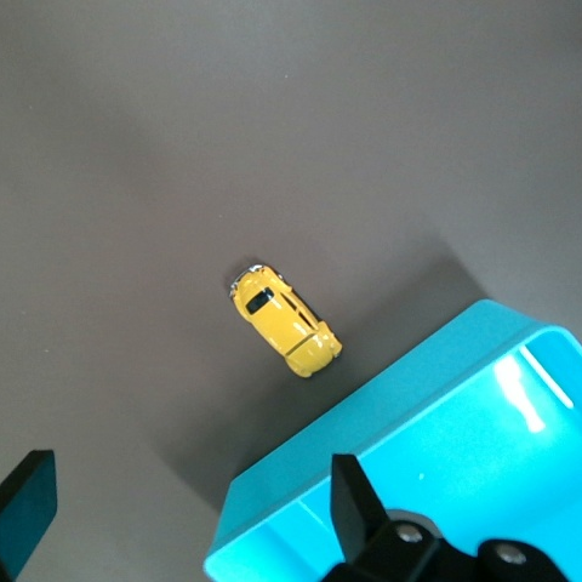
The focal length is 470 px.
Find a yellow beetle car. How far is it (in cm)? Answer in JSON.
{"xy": [267, 302], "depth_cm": 38.4}
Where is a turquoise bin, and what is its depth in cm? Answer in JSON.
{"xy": [483, 435], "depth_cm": 42.7}
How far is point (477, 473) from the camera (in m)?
0.437
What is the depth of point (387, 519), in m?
0.113
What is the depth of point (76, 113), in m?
0.383
